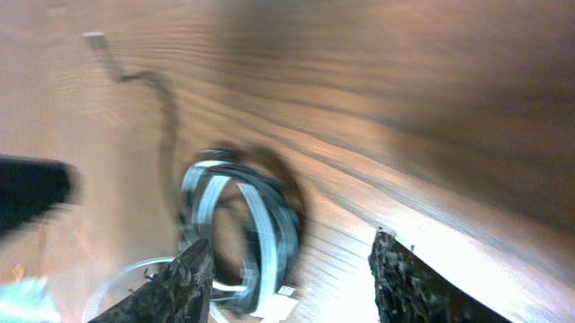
What's the depth to the surface at (304, 19)?
Answer: ~17.2 centimeters
How far does the camera sit from the surface at (203, 178)?
Answer: ~23.8 centimeters
Give me the depth of the surface at (156, 182).
Answer: ~30.4 centimeters
How far is the surface at (373, 285) from me, looking through this camera?
Answer: ~8.5 centimeters
In this photo, does the surface at (123, 64) lie less than 80 centimeters from the point the shot was taken from? (yes/no)
Answer: yes
